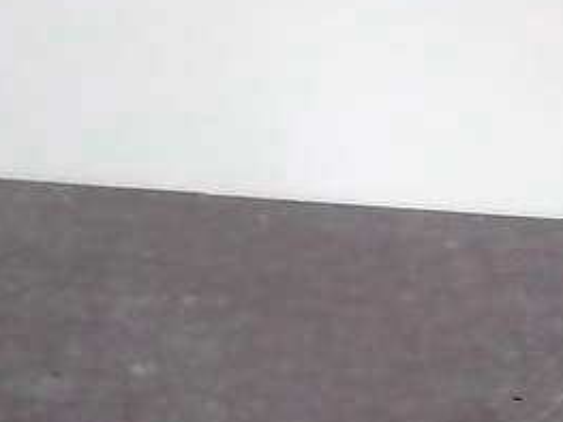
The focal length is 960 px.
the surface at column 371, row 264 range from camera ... 0.634 metres
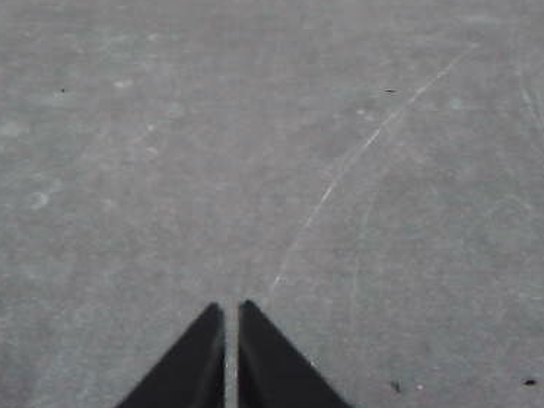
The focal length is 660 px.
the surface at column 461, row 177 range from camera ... 0.385 metres
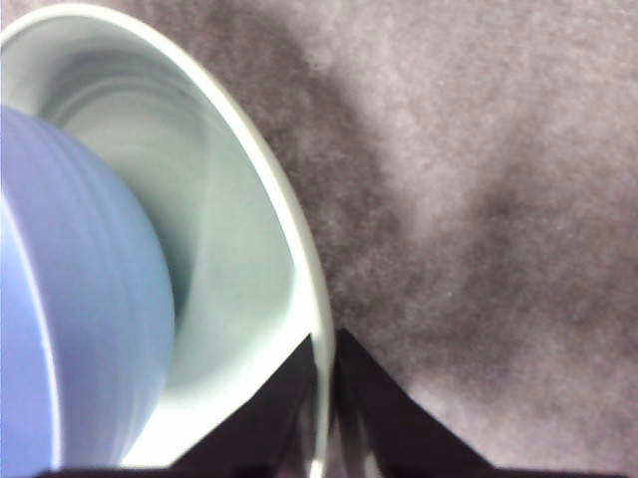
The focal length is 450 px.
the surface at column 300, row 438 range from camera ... 0.086 metres
